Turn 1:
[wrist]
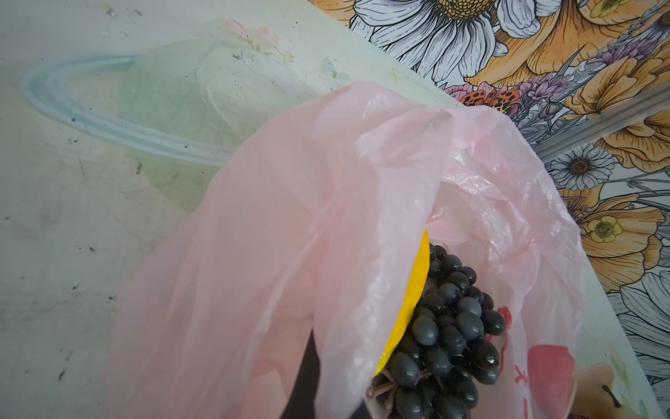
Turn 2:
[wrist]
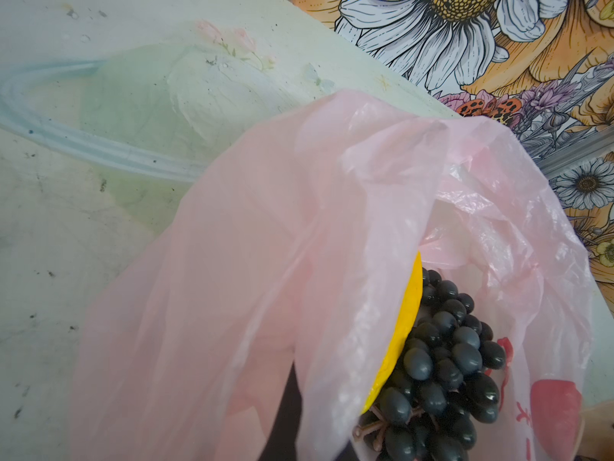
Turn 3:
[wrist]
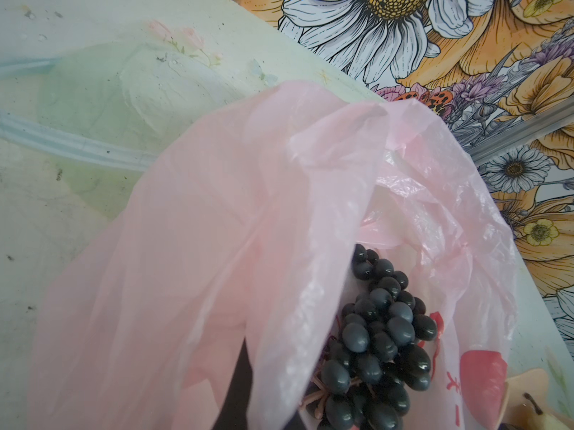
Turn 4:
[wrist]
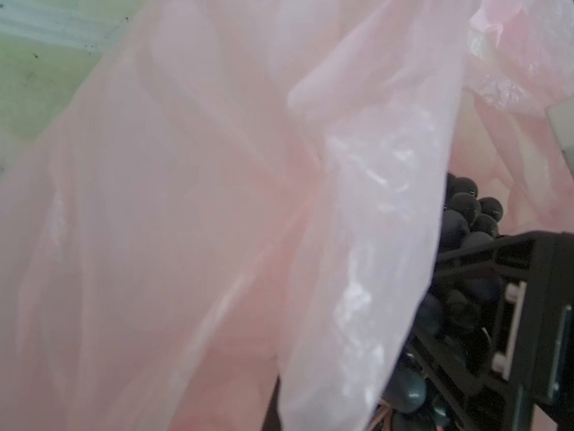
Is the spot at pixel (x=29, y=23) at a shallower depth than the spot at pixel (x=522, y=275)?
nope
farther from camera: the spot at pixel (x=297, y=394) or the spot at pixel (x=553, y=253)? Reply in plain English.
Of the spot at pixel (x=297, y=394) and the spot at pixel (x=553, y=253), the one farther from the camera is the spot at pixel (x=553, y=253).
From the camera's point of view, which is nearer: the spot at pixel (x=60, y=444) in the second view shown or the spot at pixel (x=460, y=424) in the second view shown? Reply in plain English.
Comparing how far the spot at pixel (x=60, y=444) in the second view shown and the spot at pixel (x=460, y=424) in the second view shown are from the camera, the nearer is the spot at pixel (x=60, y=444) in the second view shown.
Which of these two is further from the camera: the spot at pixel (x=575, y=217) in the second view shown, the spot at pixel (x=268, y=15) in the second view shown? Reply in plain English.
Of the spot at pixel (x=575, y=217) in the second view shown and the spot at pixel (x=268, y=15) in the second view shown, the one sitting further away is the spot at pixel (x=575, y=217) in the second view shown.
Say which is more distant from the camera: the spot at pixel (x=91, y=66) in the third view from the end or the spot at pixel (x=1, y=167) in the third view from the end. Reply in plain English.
Comparing how far the spot at pixel (x=91, y=66) in the third view from the end and the spot at pixel (x=1, y=167) in the third view from the end are from the camera, the farther is the spot at pixel (x=91, y=66) in the third view from the end.
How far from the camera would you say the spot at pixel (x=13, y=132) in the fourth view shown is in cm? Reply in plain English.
From where the picture was taken, the spot at pixel (x=13, y=132) in the fourth view shown is about 13.0 cm away.
